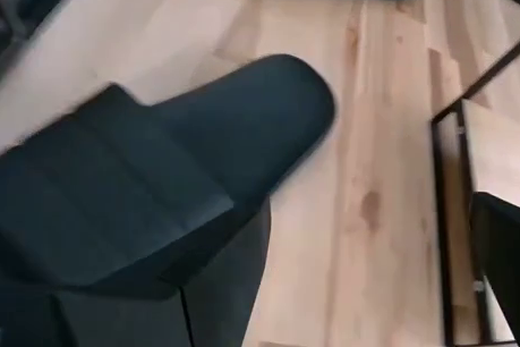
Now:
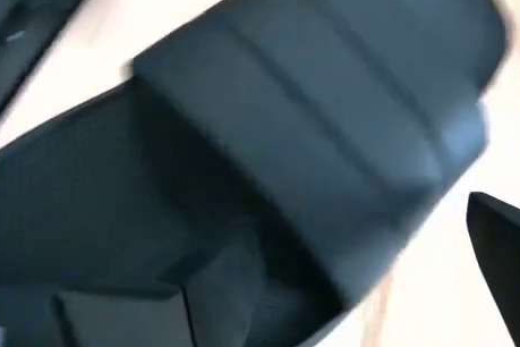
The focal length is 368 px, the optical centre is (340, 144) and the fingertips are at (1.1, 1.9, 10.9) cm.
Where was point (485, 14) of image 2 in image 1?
[315, 95]
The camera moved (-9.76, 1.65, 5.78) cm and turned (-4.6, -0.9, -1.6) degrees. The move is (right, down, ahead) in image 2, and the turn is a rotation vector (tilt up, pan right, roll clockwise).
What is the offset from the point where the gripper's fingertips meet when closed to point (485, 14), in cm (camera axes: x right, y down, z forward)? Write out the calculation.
Match in image 1: (315, 95)
Lens distortion: small
Without the rotation = (315, 95) rotated by (4.6, 0.9, 1.6) degrees = (322, 64)
Disparity in x = 322 - 485 = -163 px
Pixels from centre = 322 - 340 = -18 px
Depth = (focal length * move right - pixels from centre * move ahead) / disparity = (368 * (-9.76) - (-18) * 5.78) / (-163) = (-3591.68 - (-104.04)) / (-163) = -3487.64 / (-163) = 21.4 cm
Right of the camera = (x - centre x) * depth / focal length = (485 - 340) * 21.4 / 368 = 8.4 cm
Down from the camera = (y - centre y) * depth / focal length = (14 - 144) * 21.4 / 368 = -7.6 cm
Offset = (right, down, depth) - fingertips = (8.4, -7.6, 21.4) - (1.1, 1.9, 10.9) = (7.3, -9.5, 10.5) cm
Between the fingers? no
